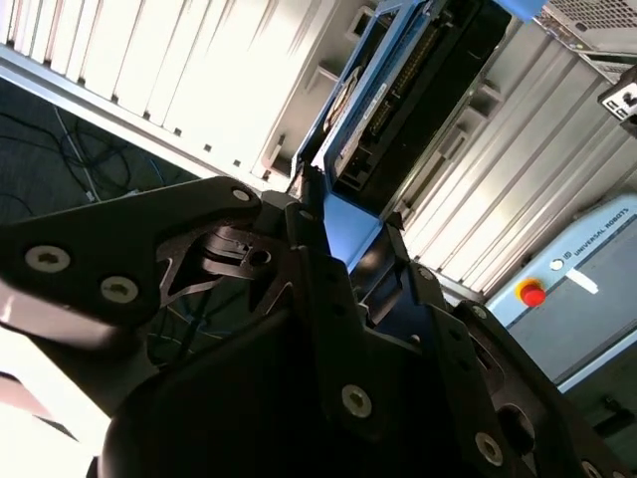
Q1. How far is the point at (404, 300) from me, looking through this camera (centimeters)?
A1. 11 cm

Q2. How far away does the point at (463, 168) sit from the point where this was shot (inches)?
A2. 19 in

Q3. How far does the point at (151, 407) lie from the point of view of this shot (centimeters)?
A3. 6 cm

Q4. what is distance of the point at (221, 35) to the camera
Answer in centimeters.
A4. 43 cm

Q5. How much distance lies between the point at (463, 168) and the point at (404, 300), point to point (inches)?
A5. 17 in

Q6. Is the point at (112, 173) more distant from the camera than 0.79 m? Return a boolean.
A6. true

